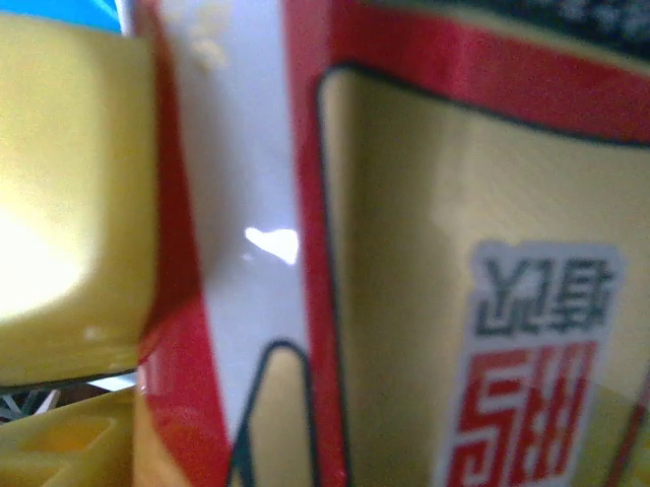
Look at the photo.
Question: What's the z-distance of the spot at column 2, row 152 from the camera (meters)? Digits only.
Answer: 0.034

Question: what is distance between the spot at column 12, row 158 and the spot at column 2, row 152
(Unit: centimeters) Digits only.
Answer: 0.1

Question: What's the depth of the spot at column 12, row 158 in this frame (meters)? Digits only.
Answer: 0.034

